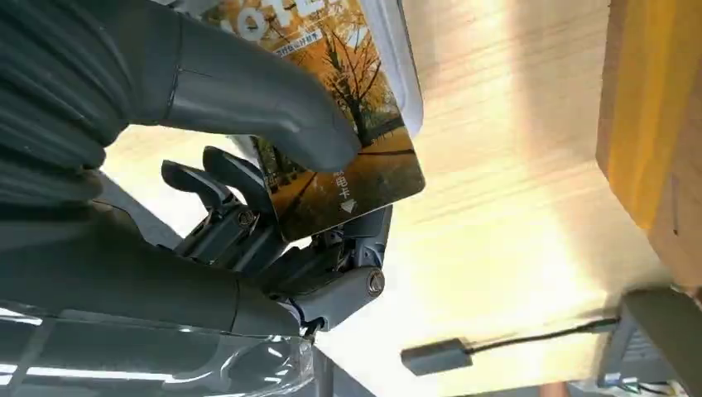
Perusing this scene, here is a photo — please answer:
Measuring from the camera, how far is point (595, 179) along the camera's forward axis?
26.7 centimetres
